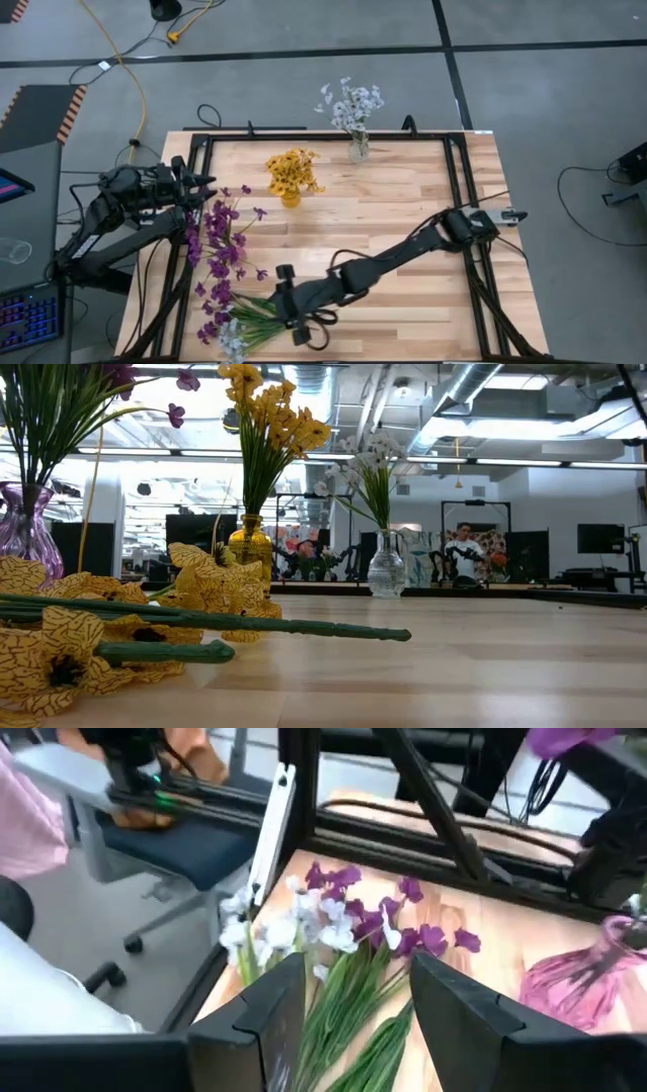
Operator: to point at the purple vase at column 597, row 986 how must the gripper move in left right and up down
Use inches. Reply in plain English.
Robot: It needs 7.8in right and 3.4in down.
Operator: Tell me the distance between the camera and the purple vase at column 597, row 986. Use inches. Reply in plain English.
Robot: 9.8in.
